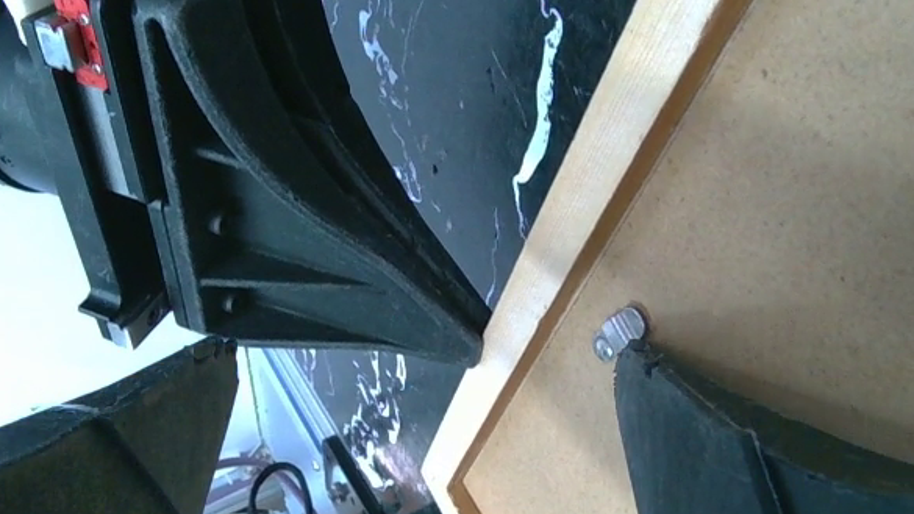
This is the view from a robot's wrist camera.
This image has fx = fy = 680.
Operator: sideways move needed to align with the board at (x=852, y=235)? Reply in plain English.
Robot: The left-right offset of the board at (x=852, y=235) with respect to the end effector is 0.07 meters to the right.
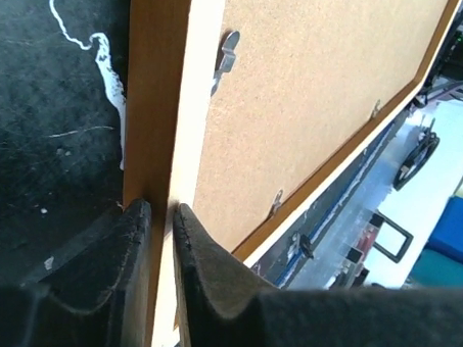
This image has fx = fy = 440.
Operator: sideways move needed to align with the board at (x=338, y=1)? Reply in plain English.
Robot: The left-right offset of the board at (x=338, y=1) with respect to the end effector is 0.09 meters to the right.
